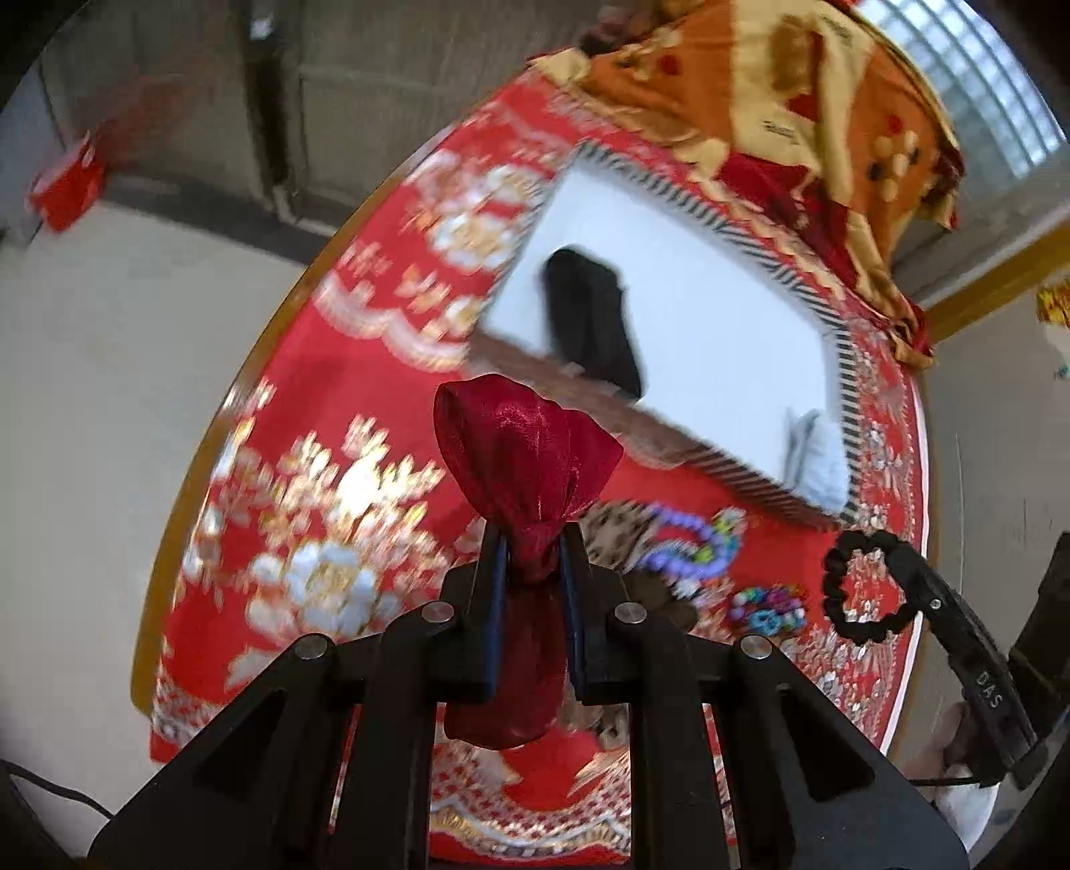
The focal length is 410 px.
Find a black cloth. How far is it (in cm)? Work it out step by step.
Pixel: (585, 294)
Edges: (551, 334), (623, 318)
Size in the image = √((623 − 551)² + (334 − 318)²) = 74 px
Actual size ≈ 4.3 cm
Distance from the camera = focal length × actual size / size in the image = 410 × 4.3 / 74 = 23.8 cm
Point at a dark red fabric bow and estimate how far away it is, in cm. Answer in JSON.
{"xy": [525, 460], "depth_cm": 11.2}
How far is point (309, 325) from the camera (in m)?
0.201
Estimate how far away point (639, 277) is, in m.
0.292
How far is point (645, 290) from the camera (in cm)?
29.0
